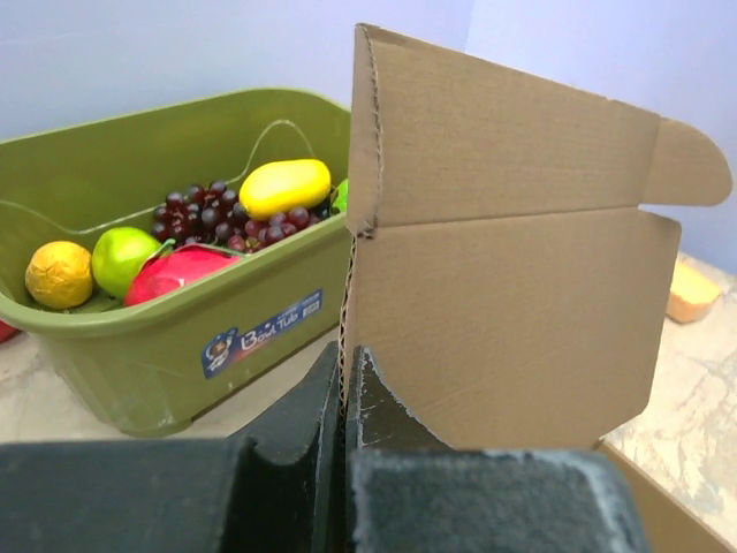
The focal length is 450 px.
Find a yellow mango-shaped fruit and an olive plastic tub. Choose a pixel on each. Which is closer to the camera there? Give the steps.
Yellow mango-shaped fruit: pixel (295, 183), depth: about 48.8 cm
Olive plastic tub: pixel (139, 362), depth: about 29.0 cm
Compare the depths: 29.0 < 48.8
Closer to the camera: olive plastic tub
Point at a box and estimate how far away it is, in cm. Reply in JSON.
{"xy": [510, 273], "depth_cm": 20.0}
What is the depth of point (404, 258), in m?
0.160
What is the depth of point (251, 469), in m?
0.041
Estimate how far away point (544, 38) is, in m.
0.734
